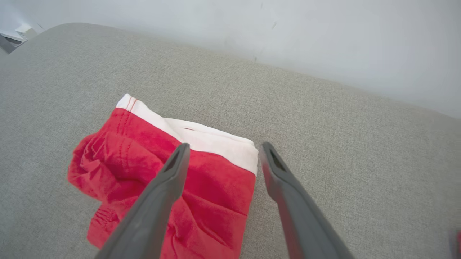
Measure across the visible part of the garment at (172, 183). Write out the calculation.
Real span ≈ 16.9 cm
Edge pixels: (71, 161), (250, 201)
Span in the image = √((250 − 71)² + (201 − 161)²) = 183 px
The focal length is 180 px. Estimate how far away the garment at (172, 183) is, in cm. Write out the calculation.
Depth = focal length × real span ÷ span in the image = 180 × 16.9 ÷ 183 = 16.6 cm
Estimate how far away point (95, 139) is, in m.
0.162
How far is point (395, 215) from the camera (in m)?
0.189
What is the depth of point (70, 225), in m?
0.192
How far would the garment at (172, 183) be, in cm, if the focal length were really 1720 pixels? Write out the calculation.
Depth = focal length × real span ÷ span in the image = 1720 × 16.9 ÷ 183 = 158.8 cm
